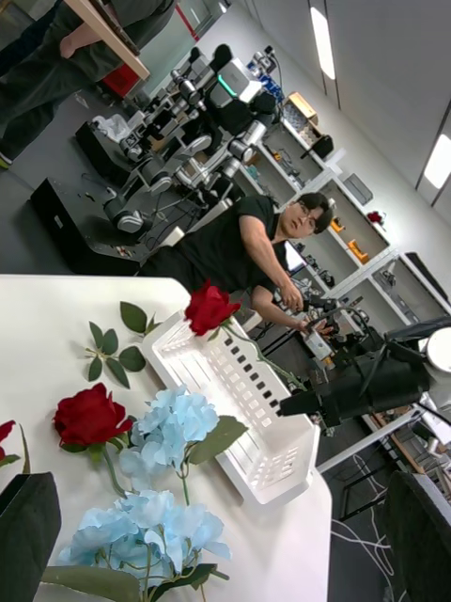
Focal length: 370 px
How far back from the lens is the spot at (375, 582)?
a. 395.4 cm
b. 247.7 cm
b. 247.7 cm
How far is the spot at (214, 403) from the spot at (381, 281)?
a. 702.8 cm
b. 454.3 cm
b. 454.3 cm
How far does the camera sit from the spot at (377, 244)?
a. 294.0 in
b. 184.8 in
b. 184.8 in
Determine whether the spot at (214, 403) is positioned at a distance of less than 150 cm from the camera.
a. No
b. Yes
b. Yes
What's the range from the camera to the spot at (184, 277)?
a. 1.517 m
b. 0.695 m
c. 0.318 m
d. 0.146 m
a. 1.517 m
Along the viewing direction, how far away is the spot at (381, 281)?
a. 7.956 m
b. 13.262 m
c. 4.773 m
c. 4.773 m
